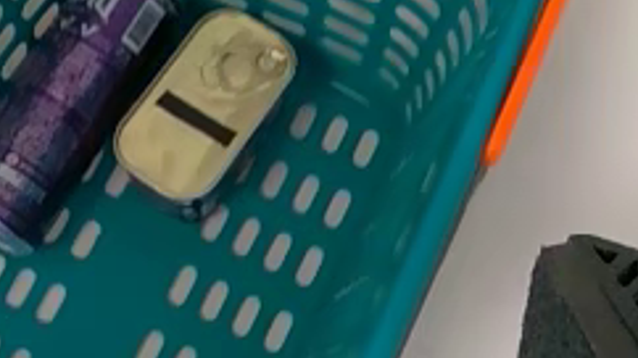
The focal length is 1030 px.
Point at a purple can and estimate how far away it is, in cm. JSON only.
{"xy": [38, 140], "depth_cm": 49.4}
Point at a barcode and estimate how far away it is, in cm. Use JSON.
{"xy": [148, 19], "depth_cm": 51.9}
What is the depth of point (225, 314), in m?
0.517
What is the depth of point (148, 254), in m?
0.528
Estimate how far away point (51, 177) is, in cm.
49.7
